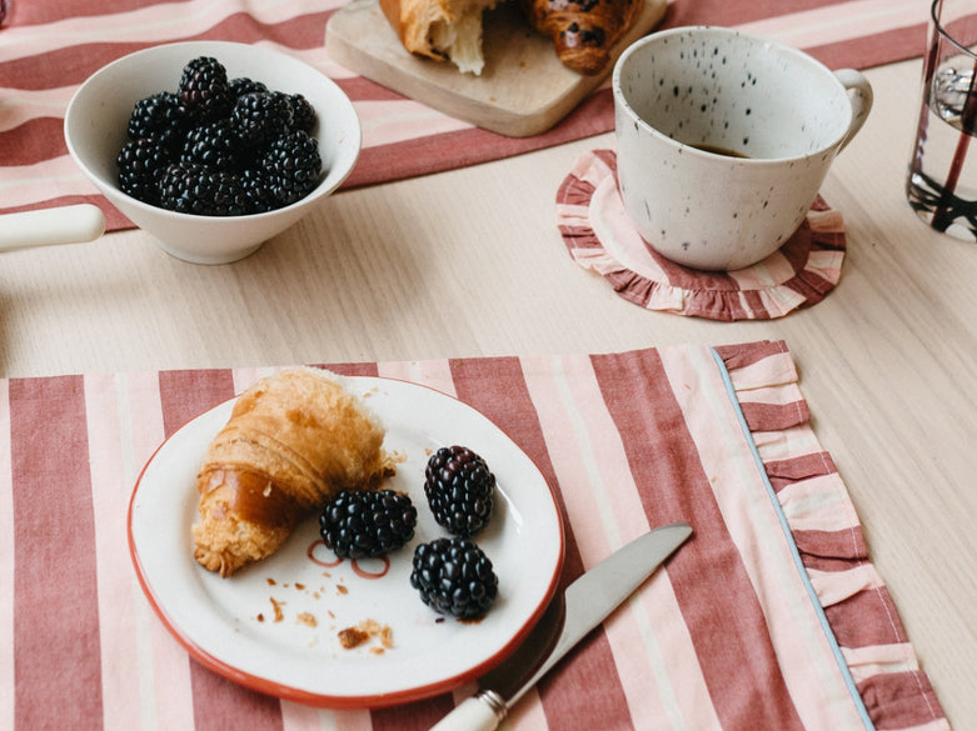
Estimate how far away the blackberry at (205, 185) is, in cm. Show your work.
Edge pixels: (158, 185), (242, 198)
Physical size ≈ 4.9 cm
Apparent size = √((242 − 158)² + (198 − 185)²) = 85 px
Focal length ≈ 1540 px
Depth = focal length × physical size ÷ apparent size = 1540 × 4.9 ÷ 85 = 88.8 cm
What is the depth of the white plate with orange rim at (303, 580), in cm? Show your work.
Edge pixels: (128, 540), (563, 540)
Physical size ≈ 20.1 cm
Apparent size = 563 − 128 = 435 px
Depth = focal length × physical size ÷ apparent size = 1540 × 20.1 ÷ 435 = 71.2 cm
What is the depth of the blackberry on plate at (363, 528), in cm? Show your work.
Edge pixels: (320, 522), (417, 522)
Physical size ≈ 4.5 cm
Apparent size = 417 − 320 = 97 px
Depth = focal length × physical size ÷ apparent size = 1540 × 4.5 ÷ 97 = 71.4 cm
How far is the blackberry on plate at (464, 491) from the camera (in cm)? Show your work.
Edge pixels: (459, 445), (459, 536)
Physical size ≈ 4.4 cm
Apparent size = 536 − 445 = 91 px
Depth = focal length × physical size ÷ apparent size = 1540 × 4.4 ÷ 91 = 74.5 cm
